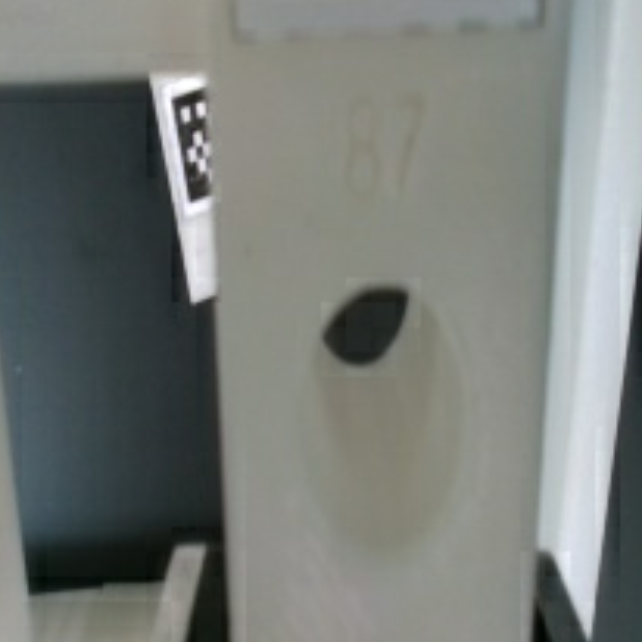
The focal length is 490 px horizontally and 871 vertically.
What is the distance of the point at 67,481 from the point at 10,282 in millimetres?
55

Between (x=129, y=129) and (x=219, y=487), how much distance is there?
97mm

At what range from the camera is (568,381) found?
0.195 metres

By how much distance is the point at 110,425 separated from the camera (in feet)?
0.721

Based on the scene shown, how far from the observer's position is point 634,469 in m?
0.240

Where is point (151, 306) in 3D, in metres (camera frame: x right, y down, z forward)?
(-0.072, -0.003, 0.210)

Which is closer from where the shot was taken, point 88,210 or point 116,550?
point 88,210

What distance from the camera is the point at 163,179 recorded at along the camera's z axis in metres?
0.199

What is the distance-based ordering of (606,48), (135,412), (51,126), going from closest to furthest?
(606,48)
(51,126)
(135,412)

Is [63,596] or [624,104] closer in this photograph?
[624,104]

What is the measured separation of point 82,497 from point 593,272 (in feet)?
0.725

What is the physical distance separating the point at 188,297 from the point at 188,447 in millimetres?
41

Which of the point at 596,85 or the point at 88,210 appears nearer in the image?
the point at 596,85

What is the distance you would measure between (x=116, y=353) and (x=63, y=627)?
73mm

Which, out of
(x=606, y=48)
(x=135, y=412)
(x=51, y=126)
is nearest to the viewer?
(x=606, y=48)

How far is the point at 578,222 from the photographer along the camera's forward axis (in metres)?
0.187

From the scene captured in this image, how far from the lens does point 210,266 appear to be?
177 mm

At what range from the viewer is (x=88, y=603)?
227mm

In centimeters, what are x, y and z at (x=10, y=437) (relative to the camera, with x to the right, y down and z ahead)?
(-13.5, 2.9, 21.7)

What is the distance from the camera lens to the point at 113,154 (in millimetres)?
196

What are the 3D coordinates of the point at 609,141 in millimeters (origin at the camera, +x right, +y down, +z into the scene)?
(102, -36, 173)

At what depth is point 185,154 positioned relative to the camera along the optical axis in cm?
16.8
